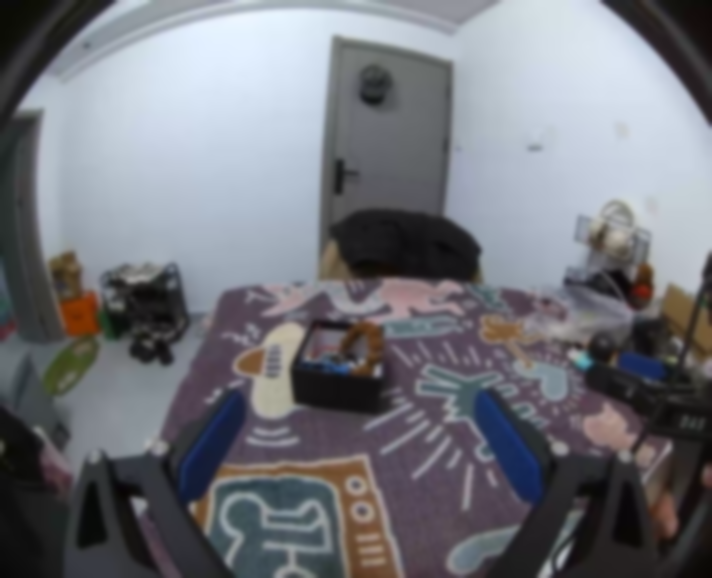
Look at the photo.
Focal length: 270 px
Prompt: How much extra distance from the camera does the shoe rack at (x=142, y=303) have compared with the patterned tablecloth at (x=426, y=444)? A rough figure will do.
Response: 1.17 meters

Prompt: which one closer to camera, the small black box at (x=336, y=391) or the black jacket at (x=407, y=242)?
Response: the small black box

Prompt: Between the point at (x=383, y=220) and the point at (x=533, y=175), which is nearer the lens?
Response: the point at (x=383, y=220)

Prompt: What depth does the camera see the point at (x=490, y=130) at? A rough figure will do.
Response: 1.21 meters

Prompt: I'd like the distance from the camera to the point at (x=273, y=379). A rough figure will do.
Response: 0.36 meters

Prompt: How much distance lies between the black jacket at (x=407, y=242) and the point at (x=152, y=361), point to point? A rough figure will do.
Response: 1.68 meters

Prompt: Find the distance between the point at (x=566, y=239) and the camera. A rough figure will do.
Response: 0.88 meters

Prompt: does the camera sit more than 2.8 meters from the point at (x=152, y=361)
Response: no

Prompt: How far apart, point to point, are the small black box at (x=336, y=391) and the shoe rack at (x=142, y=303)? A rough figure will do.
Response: 1.84 meters

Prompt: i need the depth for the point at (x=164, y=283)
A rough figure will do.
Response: 1.46 meters

